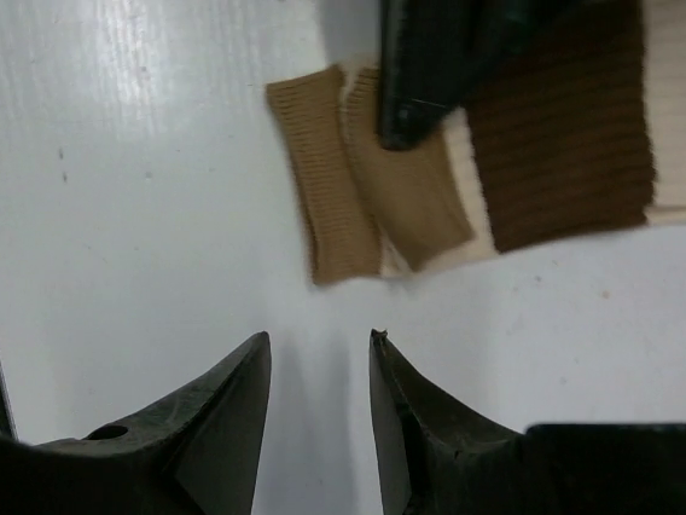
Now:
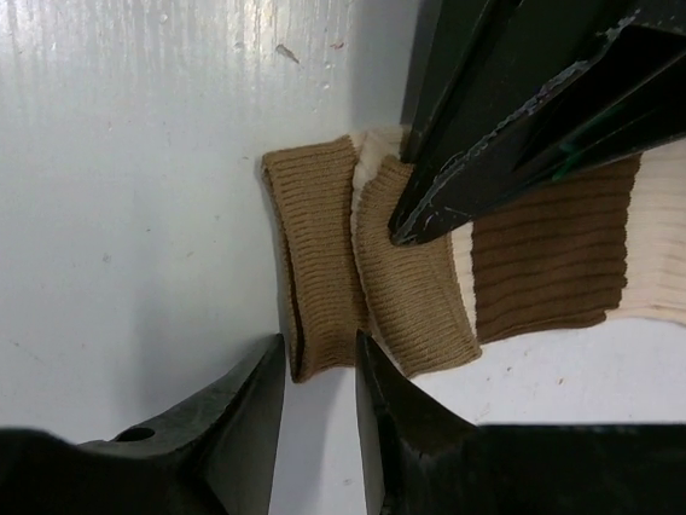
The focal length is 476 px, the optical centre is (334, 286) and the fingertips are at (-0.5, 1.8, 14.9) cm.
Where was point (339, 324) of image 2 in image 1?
[352, 233]
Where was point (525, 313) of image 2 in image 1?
[545, 216]
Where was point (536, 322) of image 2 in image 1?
[560, 225]
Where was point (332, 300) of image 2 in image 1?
[342, 210]
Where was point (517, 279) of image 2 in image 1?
[528, 182]
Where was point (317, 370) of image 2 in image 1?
[334, 276]
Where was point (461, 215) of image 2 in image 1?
[437, 107]
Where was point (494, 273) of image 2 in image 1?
[501, 177]
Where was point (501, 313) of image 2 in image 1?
[517, 217]
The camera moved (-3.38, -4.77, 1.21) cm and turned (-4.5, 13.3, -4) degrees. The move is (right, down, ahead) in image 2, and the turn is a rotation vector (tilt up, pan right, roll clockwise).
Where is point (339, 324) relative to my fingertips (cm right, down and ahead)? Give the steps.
Same point in image 1: (352, 233)
Lens distortion: small
Without the rotation = (352, 233) rotated by (4.5, -13.3, 4) degrees = (245, 191)
Parallax in y = 191 - 324 = -133 px
Pixels from centre = 191 - 286 = -95 px
Depth = (focal length * move down - pixels from centre * move ahead) / parallax = (476 * (-4.77) - (-95) * 1.21) / (-133) = (-2270.52 - (-114.95)) / (-133) = -2155.57 / (-133) = 16.2 cm
Right of the camera = (x - centre x) * depth / focal length = (339 - 334) * 16.2 / 476 = 0.2 cm
Down from the camera = (y - centre y) * depth / focal length = (324 - 286) * 16.2 / 476 = 1.3 cm
From the fingertips = (right, down, depth) - fingertips = (0.2, 1.3, 16.2) - (-0.5, 1.8, 14.9) = (0.7, -0.5, 1.3) cm
Would closing now pinch that exact spot? maybe
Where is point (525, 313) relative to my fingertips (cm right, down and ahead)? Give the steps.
Same point in image 1: (545, 216)
Lens distortion: small
Without the rotation = (545, 216) rotated by (4.5, -13.3, 4) degrees = (430, 194)
Parallax in y = 194 - 313 = -119 px
Pixels from centre = 194 - 286 = -92 px
Depth = (focal length * move down - pixels from centre * move ahead) / parallax = (476 * (-4.77) - (-92) * 1.21) / (-119) = (-2270.52 - (-111.32)) / (-119) = -2159.2 / (-119) = 18.1 cm
Right of the camera = (x - centre x) * depth / focal length = (525 - 334) * 18.1 / 476 = 7.3 cm
Down from the camera = (y - centre y) * depth / focal length = (313 - 286) * 18.1 / 476 = 1.0 cm
From the fingertips = (right, down, depth) - fingertips = (7.3, 1.0, 18.1) - (-0.5, 1.8, 14.9) = (7.8, -0.8, 3.2) cm
Would closing now pinch that exact spot? no
